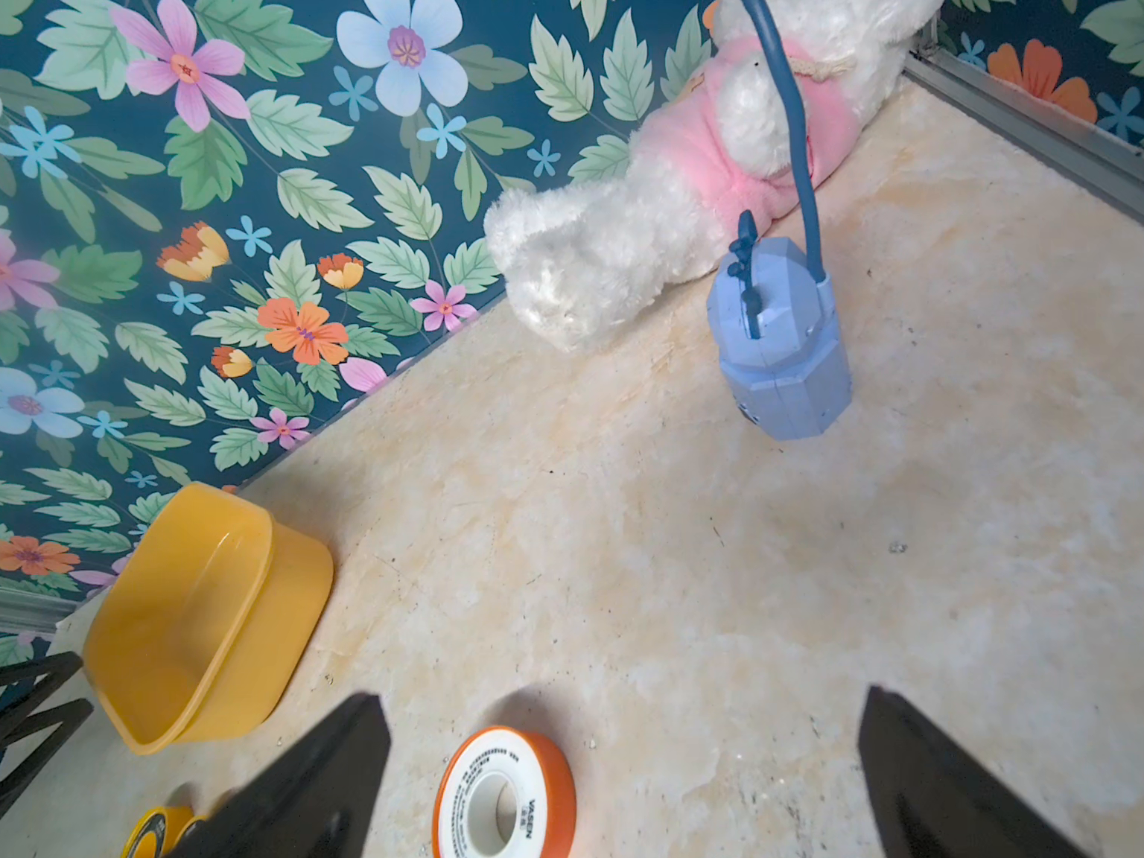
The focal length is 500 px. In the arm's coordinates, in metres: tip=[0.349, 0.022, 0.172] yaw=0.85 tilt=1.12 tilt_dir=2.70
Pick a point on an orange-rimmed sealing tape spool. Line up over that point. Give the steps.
Orange-rimmed sealing tape spool: at (514, 774)
Where the gripper would land: (798, 760)
Gap right in the picture ≈ -0.132 m
Gap up in the picture ≈ -0.004 m
Picture right, in the arm's axes = (cos(yaw), sin(yaw)) = (cos(0.85), sin(0.85)) = (0.660, 0.751)
Picture up, in the arm's axes = (-sin(yaw), cos(yaw)) = (-0.751, 0.660)
Move = gap right * picture right + gap up * picture up = -0.132 * (0.660, 0.751) + (-0.004) * (-0.751, 0.660) = (-0.084, -0.102) m
Goal = tip + move = (0.349, 0.022) + (-0.084, -0.102) = (0.265, -0.080) m
Length of the move = sqrt((-0.084)^2 + (-0.102)^2) = 0.132 m
Lined up before moving (within 0.02 m)? 0.132 >= 0.02, so no
